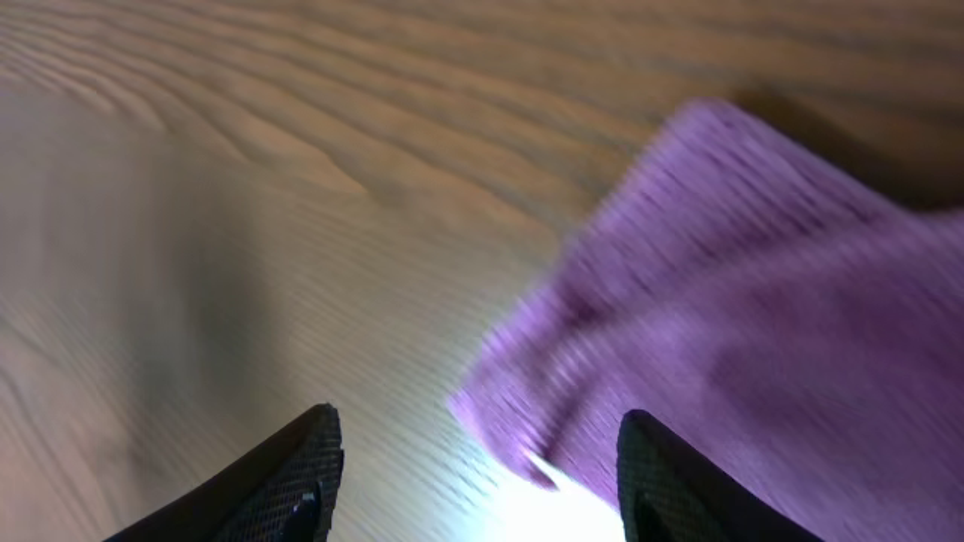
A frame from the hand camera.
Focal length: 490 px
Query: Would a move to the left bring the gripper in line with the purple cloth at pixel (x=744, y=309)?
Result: No
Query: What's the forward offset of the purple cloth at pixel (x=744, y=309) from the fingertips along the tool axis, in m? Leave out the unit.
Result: 0.026
